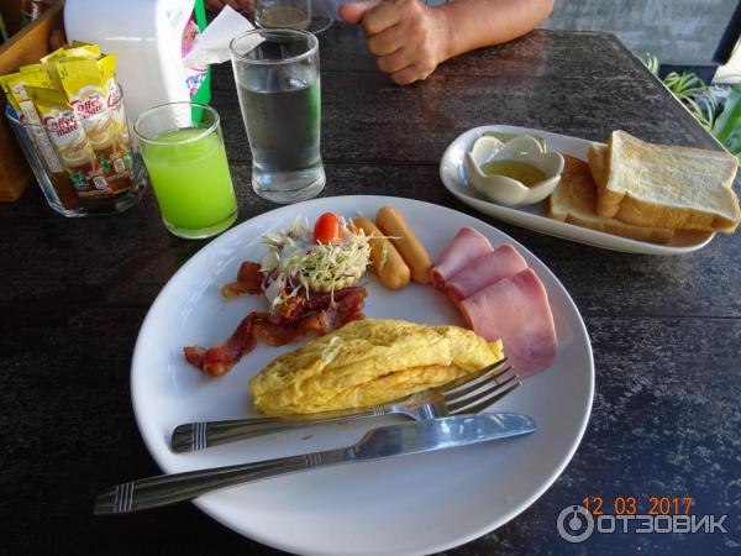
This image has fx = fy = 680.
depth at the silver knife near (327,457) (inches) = 13.3
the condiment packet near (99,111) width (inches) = 1.2
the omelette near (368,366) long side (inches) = 5.6
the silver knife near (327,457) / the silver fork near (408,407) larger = silver knife
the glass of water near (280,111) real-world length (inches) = 5.0
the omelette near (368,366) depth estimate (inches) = 14.7
